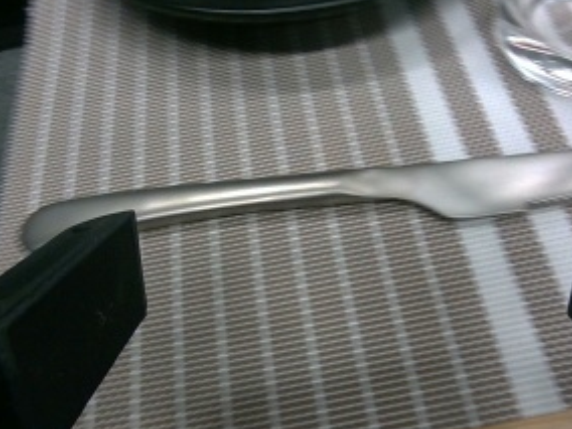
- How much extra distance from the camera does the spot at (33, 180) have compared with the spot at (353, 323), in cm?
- 3.9 cm
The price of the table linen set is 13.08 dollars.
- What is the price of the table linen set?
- The table linen set costs 13.08 dollars.
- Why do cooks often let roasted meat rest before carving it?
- Resting helps the meat hold on to its juices when it is cut.
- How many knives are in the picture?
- One
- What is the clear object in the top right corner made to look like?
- A drinking glass or glass dish
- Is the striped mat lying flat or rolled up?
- Lying flat
